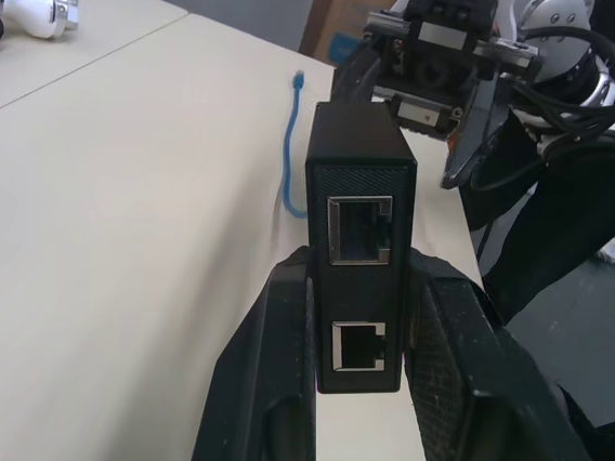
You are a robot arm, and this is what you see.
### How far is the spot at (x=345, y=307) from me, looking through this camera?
Depth: 8.6 cm.

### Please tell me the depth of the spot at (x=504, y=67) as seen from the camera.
I'd estimate 17.1 cm.

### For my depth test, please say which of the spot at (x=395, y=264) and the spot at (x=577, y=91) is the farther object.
The spot at (x=577, y=91), by depth.

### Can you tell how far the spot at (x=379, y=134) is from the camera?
It's roughly 9.0 cm from the lens.

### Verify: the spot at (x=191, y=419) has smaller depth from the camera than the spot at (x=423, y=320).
No.

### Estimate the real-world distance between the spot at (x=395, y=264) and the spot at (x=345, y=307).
Just about 1.3 cm.

